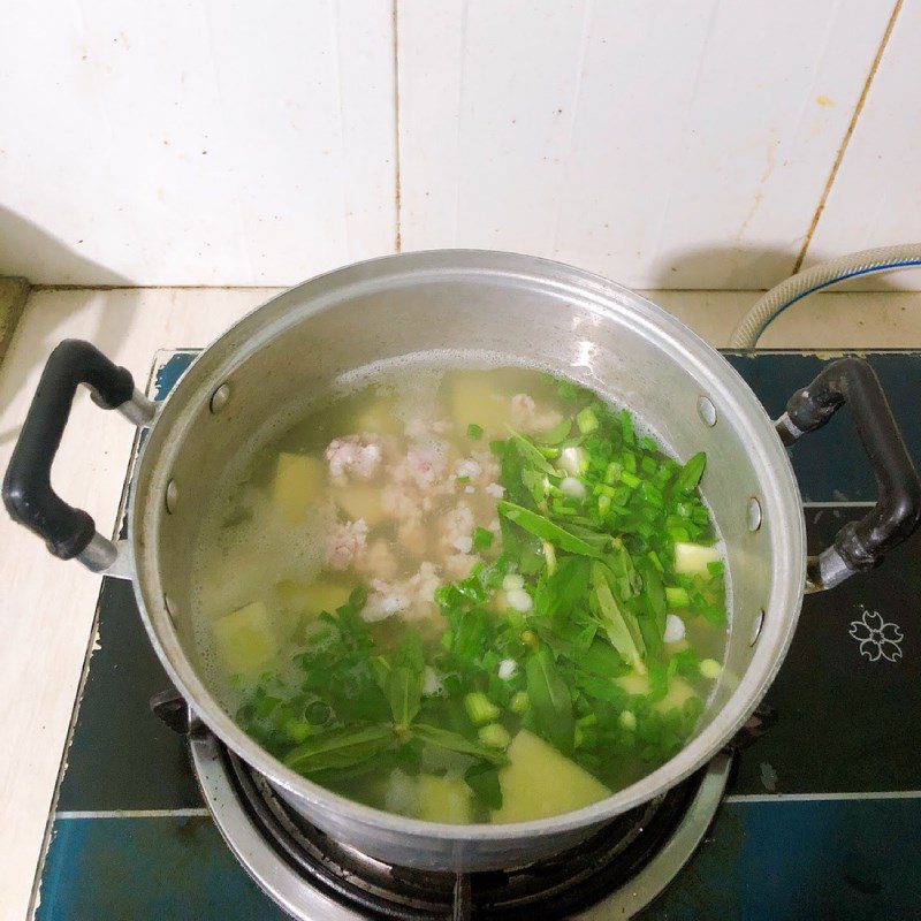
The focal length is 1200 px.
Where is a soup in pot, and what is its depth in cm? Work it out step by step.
Location: (461, 593)
Opposite edges: (193, 575), (723, 616)
Size in pixels = √((723 - 193)² + (616 - 575)²) = 532 px
Actual size ≈ 20.5 cm
Distance from the camera = focal length · actual size / size in pixels = 1200 · 20.5 / 532 = 46.2 cm
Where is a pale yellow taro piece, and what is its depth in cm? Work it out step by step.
Location: (542, 782)
Opposite edges: (499, 776), (610, 791)
Size in pixels = √((610 - 499)² + (791 - 776)²) = 112 px
Actual size ≈ 3.9 cm
Distance from the camera = focal length · actual size / size in pixels = 1200 · 3.9 / 112 = 41.8 cm
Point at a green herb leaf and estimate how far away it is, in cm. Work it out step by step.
Location: (340, 748)
Opposite edges: (284, 762), (394, 735)
Size in pixels = √((394 - 284)² + (762 - 735)²) = 113 px
Actual size ≈ 3.9 cm
Distance from the camera = focal length · actual size / size in pixels = 1200 · 3.9 / 113 = 41.4 cm
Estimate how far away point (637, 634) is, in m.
0.448
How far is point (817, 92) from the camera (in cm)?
52.8
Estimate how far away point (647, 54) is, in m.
0.510
